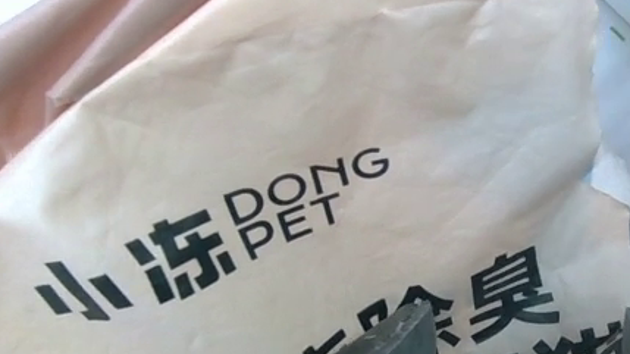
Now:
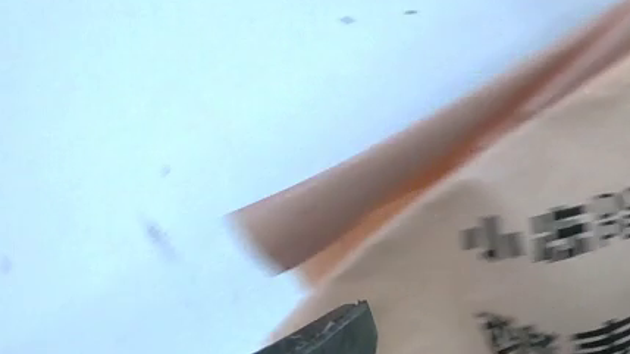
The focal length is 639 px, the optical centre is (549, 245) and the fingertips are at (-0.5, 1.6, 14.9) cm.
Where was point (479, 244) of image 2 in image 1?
[68, 301]
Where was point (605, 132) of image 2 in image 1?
[208, 111]
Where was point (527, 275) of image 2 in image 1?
[164, 323]
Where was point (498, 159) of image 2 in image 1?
[29, 178]
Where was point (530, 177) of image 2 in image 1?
[99, 190]
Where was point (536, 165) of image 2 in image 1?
[102, 173]
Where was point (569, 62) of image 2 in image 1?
[106, 17]
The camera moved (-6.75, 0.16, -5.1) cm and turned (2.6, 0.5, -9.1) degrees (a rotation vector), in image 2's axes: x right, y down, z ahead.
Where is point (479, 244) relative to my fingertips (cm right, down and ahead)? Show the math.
Same point in image 1: (68, 301)
Lens distortion: small
Corrected for the turn = (68, 301) rotated by (-2.6, -0.5, 9.1) degrees = (53, 253)
Parallax in x = 53 − 479 = -426 px
Pixels from centre = 53 − 549 = -496 px
Depth = (focal length × move right − pixels from centre × move ahead) / parallax = (639 × (-6.75) − (-496) × (-5.1)) / (-426) = (-4313.25 − 2529.6) / (-426) = -6842.85 / (-426) = 16.1 cm
Right of the camera = (x − centre x) × depth / focal length = (479 − 549) × 16.1 / 639 = -1.8 cm
Down from the camera = (y − centre y) × depth / focal length = (244 − 245) × 16.1 / 639 = 0.0 cm
From the fingertips = (right, down, depth) − fingertips = (-1.8, 0.0, 16.1) − (-0.5, 1.6, 14.9) = (-1.3, -1.6, 1.2) cm
Would closing now pinch that exact spot? no
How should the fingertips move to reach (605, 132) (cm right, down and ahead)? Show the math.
Same point in image 1: (208, 111)
Lens distortion: small
Corrected for the turn = (208, 111) rotated by (-2.6, -0.5, 9.1) degrees = (227, 88)
Parallax in x = 227 − 605 = -378 px
Pixels from centre = 227 − 549 = -322 px
Depth = (focal length × move right − pixels from centre × move ahead) / parallax = (639 × (-6.75) − (-322) × (-5.1)) / (-378) = (-4313.25 − 1642.2) / (-378) = -5955.45 / (-378) = 15.8 cm
Right of the camera = (x − centre x) × depth / focal length = (605 − 549) × 15.8 / 639 = 1.4 cm
Down from the camera = (y − centre y) × depth / focal length = (132 − 245) × 15.8 / 639 = -2.8 cm
From the fingertips = (right, down, depth) − fingertips = (1.4, -2.8, 15.8) − (-0.5, 1.6, 14.9) = (1.9, -4.4, 0.9) cm
Would closing now pinch that exact spot? no
